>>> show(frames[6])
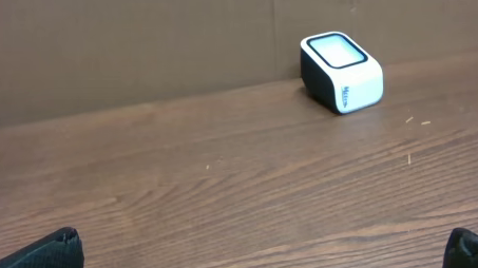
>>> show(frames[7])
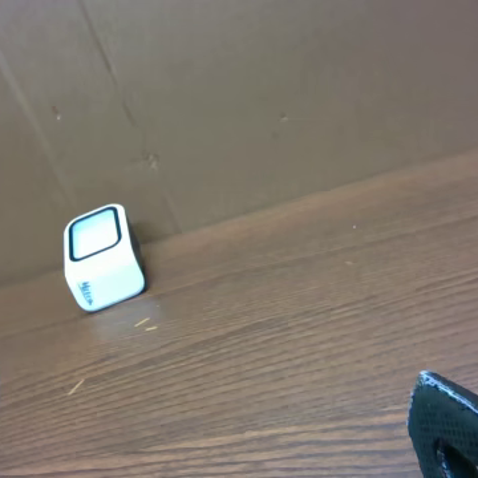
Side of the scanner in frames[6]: right.
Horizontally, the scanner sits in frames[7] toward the left.
